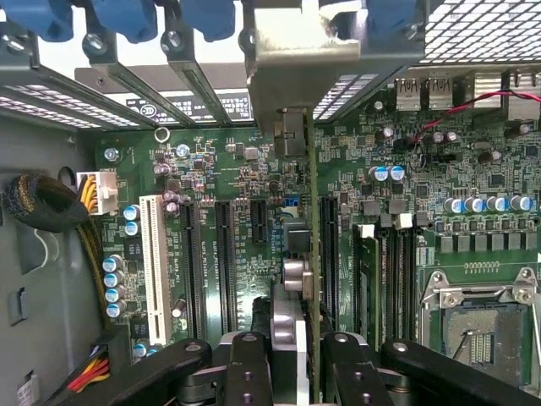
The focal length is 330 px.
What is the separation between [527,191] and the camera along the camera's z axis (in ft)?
0.659

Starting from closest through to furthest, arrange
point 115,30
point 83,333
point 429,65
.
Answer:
point 115,30
point 429,65
point 83,333

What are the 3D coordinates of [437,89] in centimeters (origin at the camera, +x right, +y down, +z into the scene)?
(9.1, -6.4, 17.8)

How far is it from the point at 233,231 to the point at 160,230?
0.137 ft

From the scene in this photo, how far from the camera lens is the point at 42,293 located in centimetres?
15.7

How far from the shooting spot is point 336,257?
0.194 metres

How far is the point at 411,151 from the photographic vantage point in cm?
19.7

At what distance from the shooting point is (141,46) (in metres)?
0.086

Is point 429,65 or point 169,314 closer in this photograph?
point 429,65

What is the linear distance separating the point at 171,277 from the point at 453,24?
7.23 inches

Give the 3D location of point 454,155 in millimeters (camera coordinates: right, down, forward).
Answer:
(103, -29, 185)

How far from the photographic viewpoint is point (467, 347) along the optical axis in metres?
0.206

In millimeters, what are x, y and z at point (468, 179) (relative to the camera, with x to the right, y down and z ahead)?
(120, -16, 199)

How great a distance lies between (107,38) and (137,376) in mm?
86

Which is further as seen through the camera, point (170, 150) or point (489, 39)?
point (170, 150)

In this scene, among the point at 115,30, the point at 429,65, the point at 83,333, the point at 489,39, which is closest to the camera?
the point at 115,30

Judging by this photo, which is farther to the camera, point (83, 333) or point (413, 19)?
point (83, 333)

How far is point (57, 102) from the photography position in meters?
0.123

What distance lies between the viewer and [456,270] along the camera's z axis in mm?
204

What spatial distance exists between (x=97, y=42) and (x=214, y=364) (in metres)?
0.094

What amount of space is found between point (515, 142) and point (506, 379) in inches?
5.83

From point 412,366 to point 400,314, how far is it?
0.405ft

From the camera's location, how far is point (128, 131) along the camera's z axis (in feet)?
0.634
